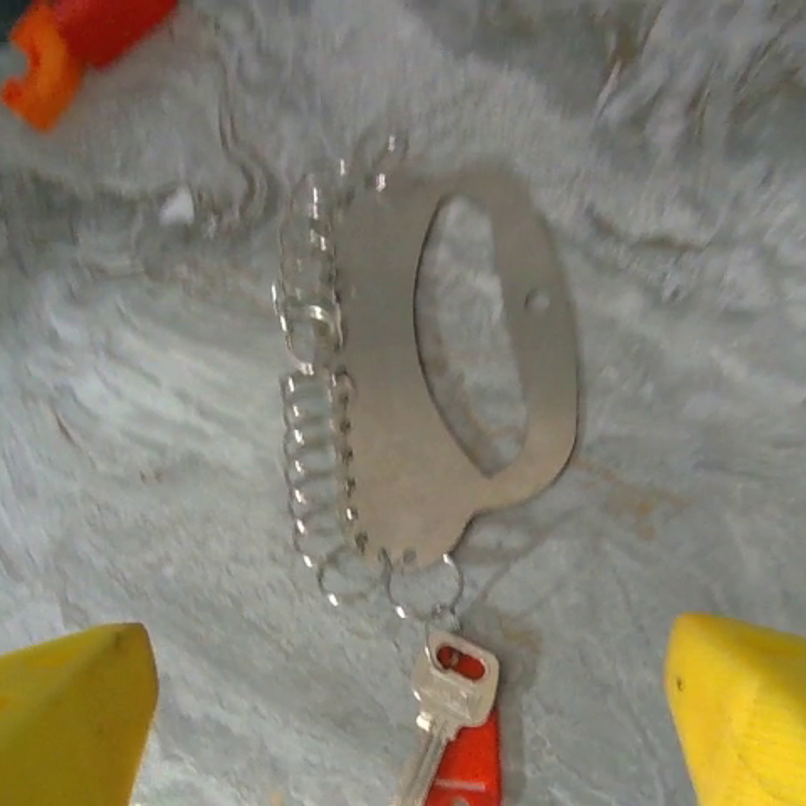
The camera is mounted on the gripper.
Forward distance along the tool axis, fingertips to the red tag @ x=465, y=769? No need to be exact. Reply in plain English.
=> Along the tool axis, the red tag @ x=465, y=769 sits beyond the tool tip by 2 in.
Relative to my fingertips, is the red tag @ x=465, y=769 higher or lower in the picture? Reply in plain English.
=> The red tag @ x=465, y=769 is lower in the picture.
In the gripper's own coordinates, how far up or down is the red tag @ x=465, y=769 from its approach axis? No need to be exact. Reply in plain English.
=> For the arm to point straight at the red tag @ x=465, y=769, its up/down shift in gripper coordinates is 4 in down.
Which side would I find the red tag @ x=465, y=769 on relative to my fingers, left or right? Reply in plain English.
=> Horizontally, the red tag @ x=465, y=769 is offset from the gripper to the right.
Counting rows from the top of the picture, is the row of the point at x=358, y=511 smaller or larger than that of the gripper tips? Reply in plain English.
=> The row number is smaller for the point at x=358, y=511.
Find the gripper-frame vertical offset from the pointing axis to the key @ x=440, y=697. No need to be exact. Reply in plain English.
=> The TCP, moving up or down in the gripper frame to center on the key @ x=440, y=697, needs to go 3 in down.
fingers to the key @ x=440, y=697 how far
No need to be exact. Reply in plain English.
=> Measured at the fingertips, my distance to the key @ x=440, y=697 is 4 in.
